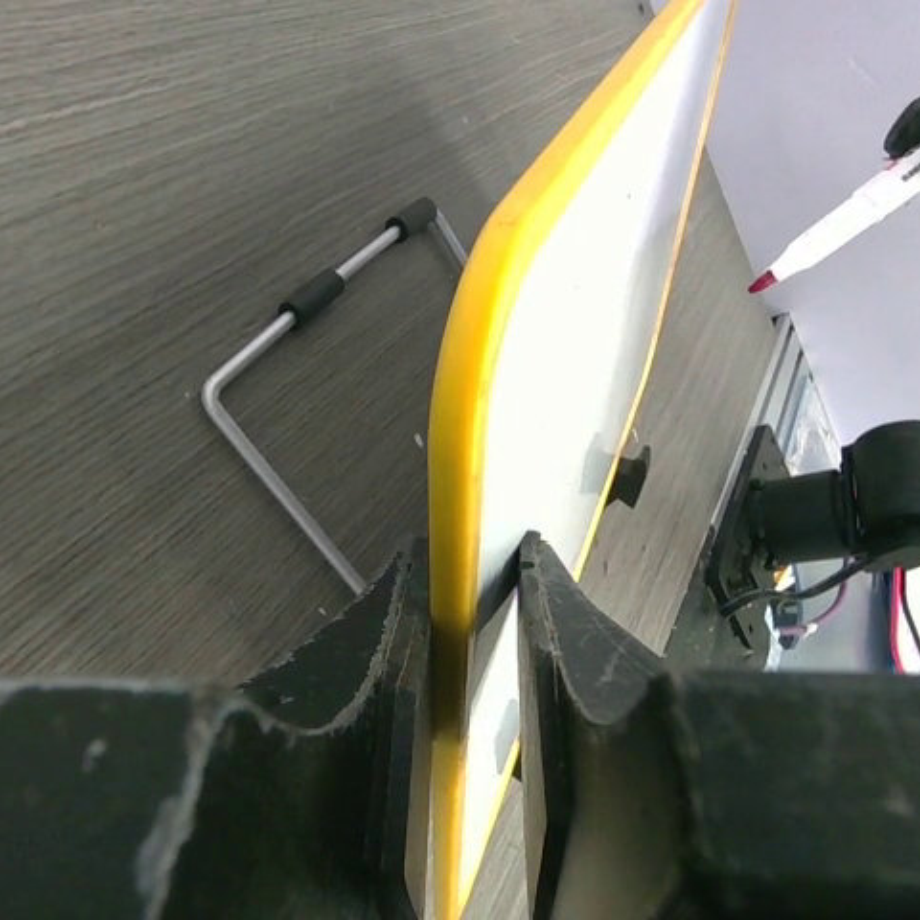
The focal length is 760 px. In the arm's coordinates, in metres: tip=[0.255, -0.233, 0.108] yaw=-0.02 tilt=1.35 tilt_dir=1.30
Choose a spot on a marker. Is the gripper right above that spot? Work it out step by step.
Marker: at (913, 173)
Where the gripper would land: (213, 610)
Offset right in the image ≈ 0.072 m
Offset up in the image ≈ 0.096 m
Image right, in the arm's axes = (cos(yaw), sin(yaw)) = (cos(-0.02), sin(-0.02)) = (1.000, -0.020)
Image up, in the arm's axes = (-sin(yaw), cos(yaw)) = (0.020, 1.000)
Move = offset right × image right + offset up × image up = 0.072 × (1.000, -0.020) + 0.096 × (0.020, 1.000) = (0.074, 0.095) m
Goal = tip + move = (0.255, -0.233) + (0.074, 0.095) = (0.329, -0.138) m
Distance to move = √(0.074² + 0.095²) = 0.120 m
Lined up (within 0.02 m)? 0.120 ≥ 0.02, so no
